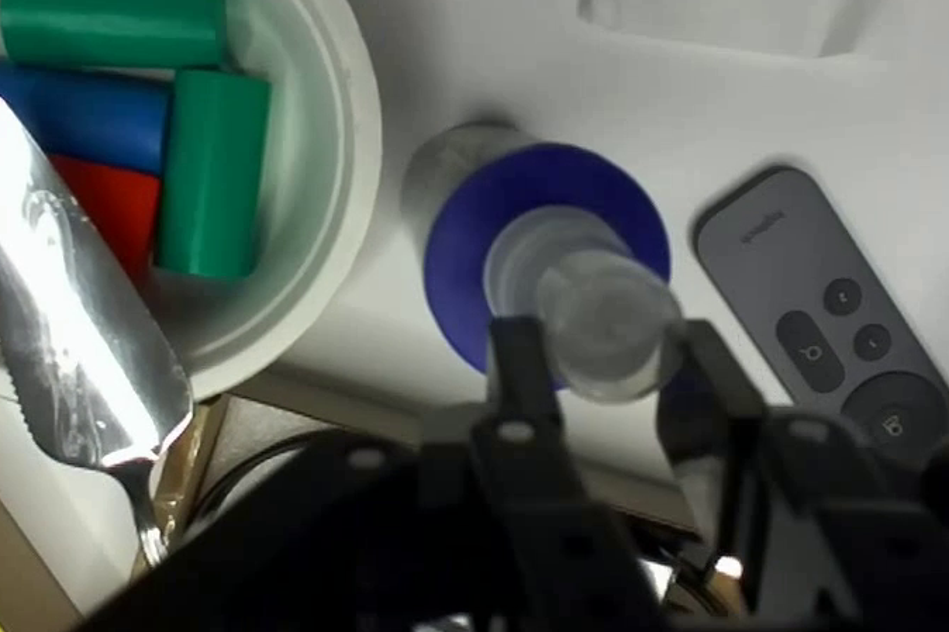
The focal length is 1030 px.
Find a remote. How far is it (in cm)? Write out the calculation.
Position in the image: (786, 265)
Endpoints: (771, 365), (885, 289)
Size in pixels = √((885 - 771)² + (365 - 289)²) = 137 px
Actual size ≈ 4.6 cm
Depth = focal length × actual size / size in pixels = 1030 × 4.6 / 137 = 34.6 cm
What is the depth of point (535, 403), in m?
0.14
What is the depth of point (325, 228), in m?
0.29
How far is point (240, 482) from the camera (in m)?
0.34
